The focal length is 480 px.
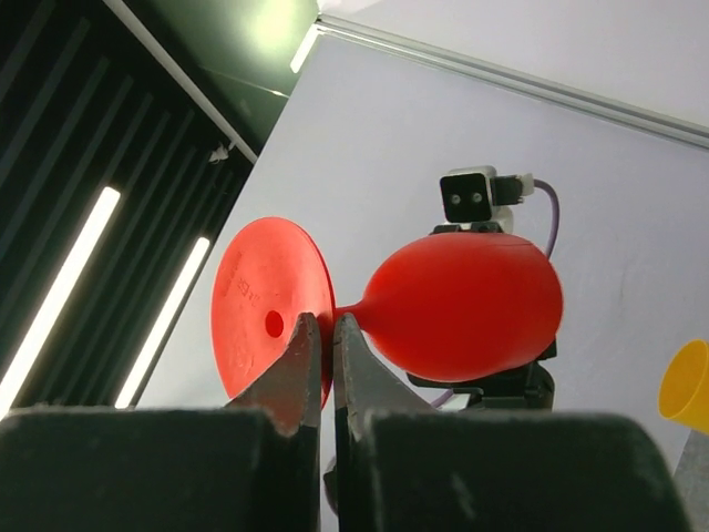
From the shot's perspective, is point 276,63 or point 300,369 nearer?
point 300,369

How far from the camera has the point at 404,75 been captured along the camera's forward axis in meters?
1.028

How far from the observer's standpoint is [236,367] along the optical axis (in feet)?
0.556

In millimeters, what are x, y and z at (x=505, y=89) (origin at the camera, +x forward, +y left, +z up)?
(985, -307, 360)

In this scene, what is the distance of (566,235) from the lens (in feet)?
3.011

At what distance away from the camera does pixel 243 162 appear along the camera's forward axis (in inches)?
114.72

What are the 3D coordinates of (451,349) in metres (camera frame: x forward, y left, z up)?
(0.159, -0.032, -0.028)

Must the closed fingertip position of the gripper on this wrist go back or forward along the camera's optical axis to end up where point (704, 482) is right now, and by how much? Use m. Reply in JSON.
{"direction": "forward", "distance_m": 0.515}

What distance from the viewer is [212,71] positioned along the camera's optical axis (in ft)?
7.540

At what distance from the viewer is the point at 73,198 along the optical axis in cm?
200.7

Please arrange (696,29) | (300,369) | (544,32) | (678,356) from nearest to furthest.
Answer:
1. (300,369)
2. (678,356)
3. (696,29)
4. (544,32)

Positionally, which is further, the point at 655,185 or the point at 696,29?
the point at 655,185

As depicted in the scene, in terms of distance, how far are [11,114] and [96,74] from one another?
370 millimetres

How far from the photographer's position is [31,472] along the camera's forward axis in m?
0.031

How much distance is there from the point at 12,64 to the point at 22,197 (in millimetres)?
490

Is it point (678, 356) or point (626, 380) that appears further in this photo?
point (626, 380)

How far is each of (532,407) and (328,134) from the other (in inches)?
30.20

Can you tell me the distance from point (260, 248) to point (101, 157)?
7.302ft

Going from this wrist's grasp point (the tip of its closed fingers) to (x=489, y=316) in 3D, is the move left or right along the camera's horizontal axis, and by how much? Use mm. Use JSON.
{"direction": "right", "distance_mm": 52}

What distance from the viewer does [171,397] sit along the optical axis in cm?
99.8

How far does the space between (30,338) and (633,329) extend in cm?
224.4

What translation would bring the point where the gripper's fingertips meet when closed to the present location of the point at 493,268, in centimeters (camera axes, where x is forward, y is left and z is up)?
(1.6, -5.5, 1.6)

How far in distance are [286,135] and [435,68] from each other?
0.350m

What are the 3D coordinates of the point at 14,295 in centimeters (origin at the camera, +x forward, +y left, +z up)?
(190.8, 140.2, -12.1)

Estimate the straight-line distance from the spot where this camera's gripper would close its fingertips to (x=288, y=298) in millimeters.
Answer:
17

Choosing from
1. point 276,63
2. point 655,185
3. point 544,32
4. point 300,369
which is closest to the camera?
point 300,369

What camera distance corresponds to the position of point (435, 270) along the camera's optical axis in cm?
16.4
